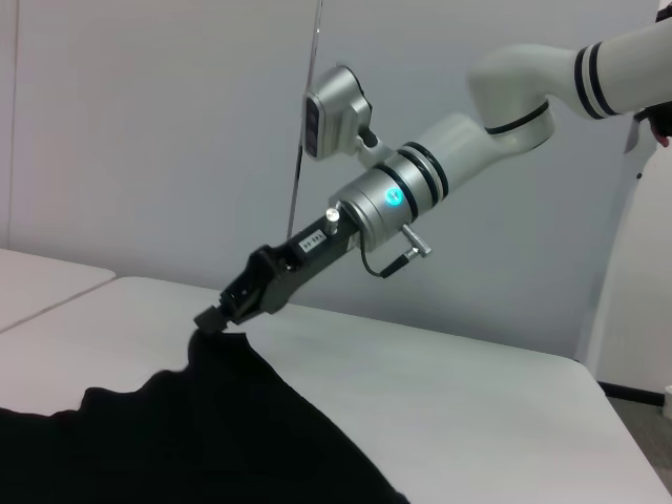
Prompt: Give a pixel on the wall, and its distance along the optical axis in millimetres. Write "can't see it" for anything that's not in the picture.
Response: column 159, row 125, 782 millimeters

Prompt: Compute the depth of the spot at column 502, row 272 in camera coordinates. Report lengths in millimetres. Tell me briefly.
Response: Maybe 762 millimeters.

